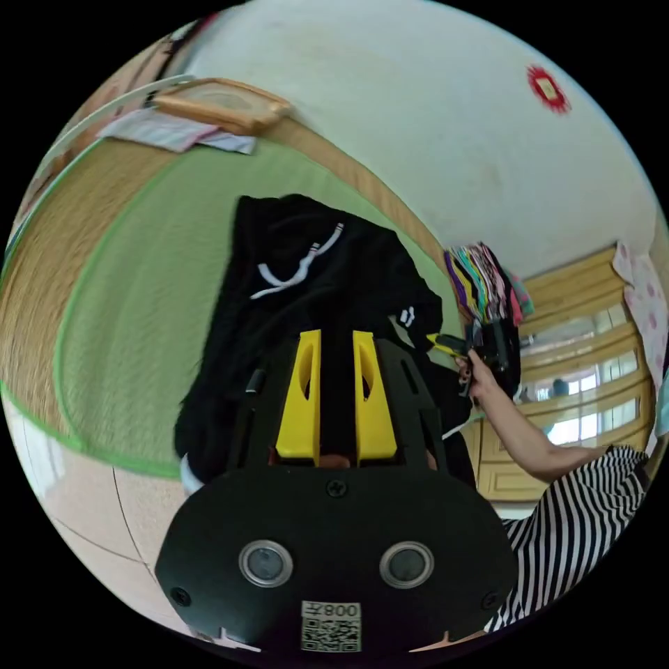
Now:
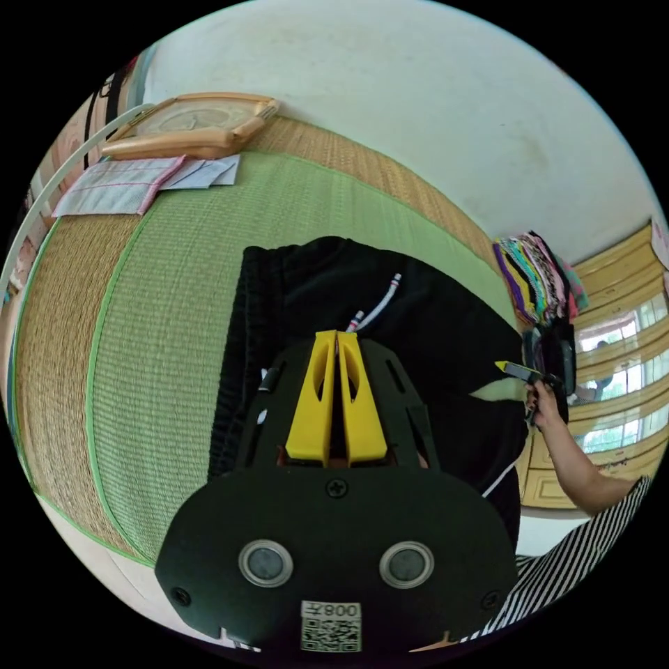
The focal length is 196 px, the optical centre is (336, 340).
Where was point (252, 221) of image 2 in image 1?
[257, 179]
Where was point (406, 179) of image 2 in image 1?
[373, 185]
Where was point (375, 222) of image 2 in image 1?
[339, 203]
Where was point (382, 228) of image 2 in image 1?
[344, 207]
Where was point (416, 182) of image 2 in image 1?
[381, 189]
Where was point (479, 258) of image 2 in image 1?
[427, 255]
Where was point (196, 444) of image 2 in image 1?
[184, 285]
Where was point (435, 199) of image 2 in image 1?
[395, 204]
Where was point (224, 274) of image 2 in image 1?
[234, 200]
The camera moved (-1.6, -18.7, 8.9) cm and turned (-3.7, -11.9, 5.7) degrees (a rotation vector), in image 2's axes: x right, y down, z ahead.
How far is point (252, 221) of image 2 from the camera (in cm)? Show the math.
Same point in image 1: (257, 179)
Lens distortion: too large to triangulate
Estimated depth ≈ 25.6 cm
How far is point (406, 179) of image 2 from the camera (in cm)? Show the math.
Same point in image 1: (373, 185)
Lens distortion: too large to triangulate
Estimated depth ≈ 52.5 cm
